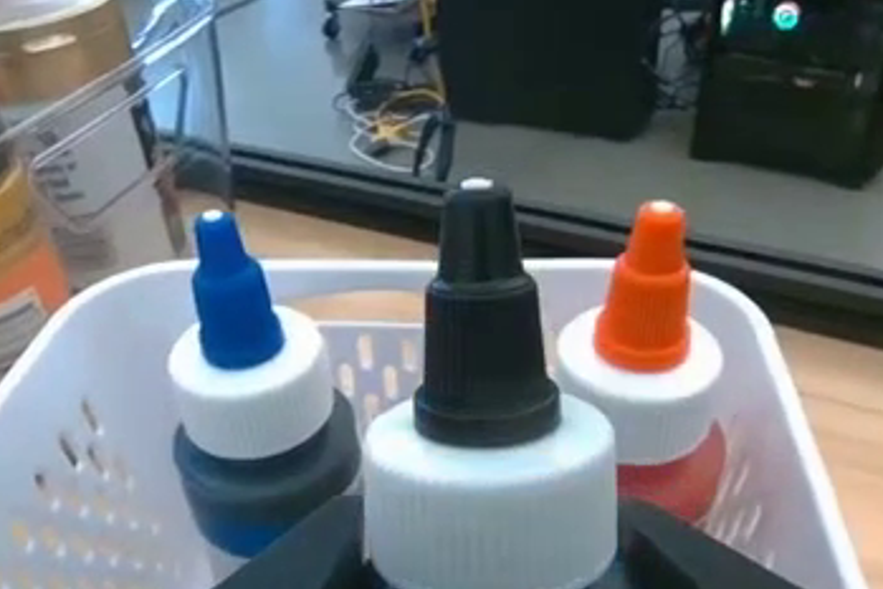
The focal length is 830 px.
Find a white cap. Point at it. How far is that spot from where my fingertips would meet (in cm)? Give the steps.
Where the fingertips would meet: pixel (506, 529), depth ≈ 10.9 cm
White cap: pixel (487, 516), depth ≈ 7.9 cm
Forward = object depth − fingertip depth = 7.9 − 10.9 = -3.0 cm
Right of the fingertips ≈ -0.5 cm
Down from the fingertips ≈ -0.6 cm
Straight-line distance = √(forward² + right² + down²) = √((-3.0)² + (-0.5)² + (-0.6)²) = 3.1 cm
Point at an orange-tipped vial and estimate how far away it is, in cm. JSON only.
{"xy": [651, 345], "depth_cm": 12.8}
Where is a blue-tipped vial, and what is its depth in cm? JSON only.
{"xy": [239, 385], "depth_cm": 13.5}
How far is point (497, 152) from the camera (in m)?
2.297
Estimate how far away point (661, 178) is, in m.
2.134
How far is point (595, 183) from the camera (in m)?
2.135
